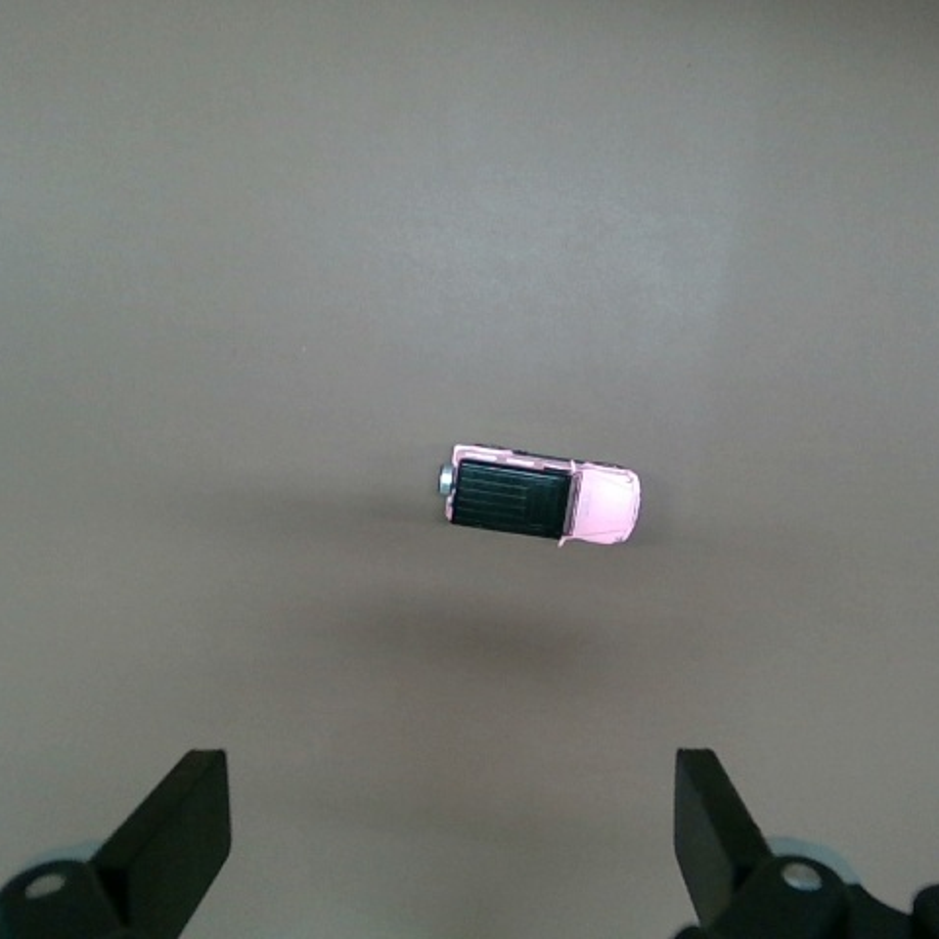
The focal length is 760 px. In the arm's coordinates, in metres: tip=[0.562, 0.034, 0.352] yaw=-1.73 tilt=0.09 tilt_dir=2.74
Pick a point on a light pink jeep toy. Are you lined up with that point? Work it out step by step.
Light pink jeep toy: pixel (501, 490)
Spot straight below the gripper: (495, 491)
Error right in the image ~ 0.004 m
Error up in the image ~ 0.001 m
Image right, in the arm's axes = (cos(yaw), sin(yaw)) = (cos(-1.73), sin(-1.73)) = (-0.159, -0.987)
Image up, in the arm's axes = (-sin(yaw), cos(yaw)) = (0.987, -0.159)
Move = error right * image right + error up * image up = 0.004 * (-0.159, -0.987) + 0.001 * (0.987, -0.159) = (0.000, -0.004) m
New position = tip + move = (0.562, 0.034) + (0.000, -0.004) = (0.562, 0.030) m
Length of the move = sqrt(0.000**2 + (-0.004)**2) = 0.004 m
Lined up (within 0.02 m)? 0.004 < 0.02, so yes
